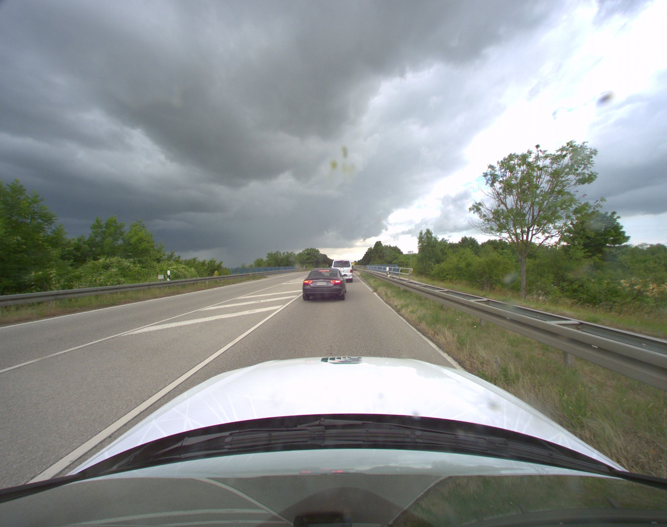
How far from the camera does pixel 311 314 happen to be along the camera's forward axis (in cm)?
783

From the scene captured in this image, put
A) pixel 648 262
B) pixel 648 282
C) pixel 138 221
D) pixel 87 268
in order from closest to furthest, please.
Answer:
pixel 648 282
pixel 648 262
pixel 87 268
pixel 138 221

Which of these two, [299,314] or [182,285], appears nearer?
[299,314]

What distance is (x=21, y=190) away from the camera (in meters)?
10.1

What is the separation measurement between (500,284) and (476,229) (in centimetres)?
380

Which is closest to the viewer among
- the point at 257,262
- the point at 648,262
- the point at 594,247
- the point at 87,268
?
the point at 648,262

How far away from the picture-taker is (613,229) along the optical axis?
31667 mm

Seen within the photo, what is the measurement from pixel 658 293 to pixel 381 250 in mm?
56661

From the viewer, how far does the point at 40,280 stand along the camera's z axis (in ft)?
34.2

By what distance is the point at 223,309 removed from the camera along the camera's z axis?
355 inches

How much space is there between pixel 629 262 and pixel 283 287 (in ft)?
54.0

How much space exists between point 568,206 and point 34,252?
22.6m

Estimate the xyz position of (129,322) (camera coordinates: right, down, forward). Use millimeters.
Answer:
(-5801, 1661, 6929)

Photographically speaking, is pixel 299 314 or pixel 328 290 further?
pixel 328 290

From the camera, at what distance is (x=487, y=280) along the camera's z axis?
1445cm

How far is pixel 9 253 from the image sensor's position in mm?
9376

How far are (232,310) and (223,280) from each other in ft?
46.6

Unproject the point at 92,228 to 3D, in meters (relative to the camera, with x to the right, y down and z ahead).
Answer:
(-16.83, -2.27, 17.12)

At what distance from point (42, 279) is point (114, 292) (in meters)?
2.56

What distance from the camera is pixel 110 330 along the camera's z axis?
6.11 m

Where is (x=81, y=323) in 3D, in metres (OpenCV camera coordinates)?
(-7.06, 1.67, 6.86)

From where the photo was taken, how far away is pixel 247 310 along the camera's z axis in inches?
339

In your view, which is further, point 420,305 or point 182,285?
point 182,285
